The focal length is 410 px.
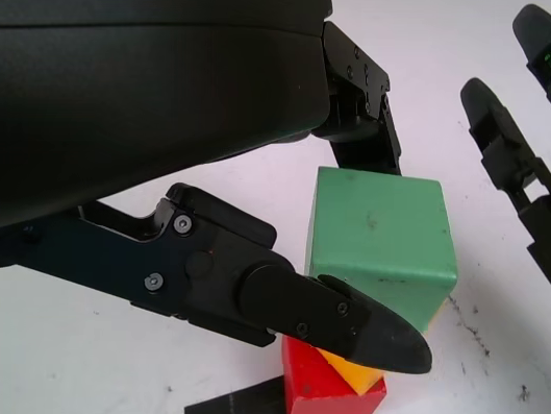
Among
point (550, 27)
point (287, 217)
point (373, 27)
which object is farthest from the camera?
point (373, 27)

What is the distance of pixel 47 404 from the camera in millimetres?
231

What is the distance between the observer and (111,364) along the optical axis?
24.6 cm

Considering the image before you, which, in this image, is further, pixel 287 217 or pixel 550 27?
pixel 287 217

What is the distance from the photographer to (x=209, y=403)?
0.237m

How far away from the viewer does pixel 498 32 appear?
56.2 centimetres

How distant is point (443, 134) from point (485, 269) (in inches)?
6.17

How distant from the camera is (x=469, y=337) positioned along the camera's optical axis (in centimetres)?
27.7

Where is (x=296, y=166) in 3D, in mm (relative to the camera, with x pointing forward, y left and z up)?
(347, -18, 34)

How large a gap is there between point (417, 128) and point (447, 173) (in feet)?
0.203

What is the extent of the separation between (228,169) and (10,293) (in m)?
0.173

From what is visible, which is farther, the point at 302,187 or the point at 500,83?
the point at 500,83

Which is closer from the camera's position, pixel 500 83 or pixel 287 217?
pixel 287 217

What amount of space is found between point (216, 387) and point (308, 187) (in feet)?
0.543

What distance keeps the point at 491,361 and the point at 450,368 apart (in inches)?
1.22

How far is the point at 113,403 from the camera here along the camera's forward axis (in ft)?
0.766

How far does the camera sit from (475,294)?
0.977 ft

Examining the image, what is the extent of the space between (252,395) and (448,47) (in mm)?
489

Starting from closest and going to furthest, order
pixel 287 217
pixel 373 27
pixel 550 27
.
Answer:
pixel 550 27
pixel 287 217
pixel 373 27

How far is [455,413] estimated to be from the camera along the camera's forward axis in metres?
0.245

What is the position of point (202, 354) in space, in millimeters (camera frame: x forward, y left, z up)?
(253, 45, -91)

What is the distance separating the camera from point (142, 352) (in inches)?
9.88

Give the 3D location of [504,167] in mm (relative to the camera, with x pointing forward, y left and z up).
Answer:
(273, -158, 27)
